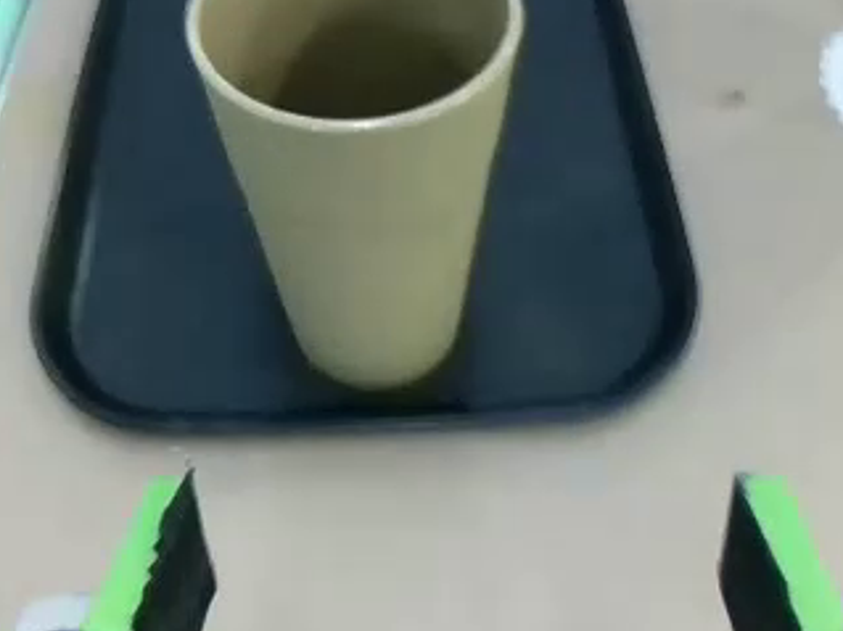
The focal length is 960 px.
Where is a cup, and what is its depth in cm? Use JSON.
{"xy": [352, 30], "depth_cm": 29.7}
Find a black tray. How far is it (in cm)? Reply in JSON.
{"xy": [159, 326], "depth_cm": 36.8}
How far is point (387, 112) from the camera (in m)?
0.330
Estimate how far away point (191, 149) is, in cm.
42.0
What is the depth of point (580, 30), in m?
0.469
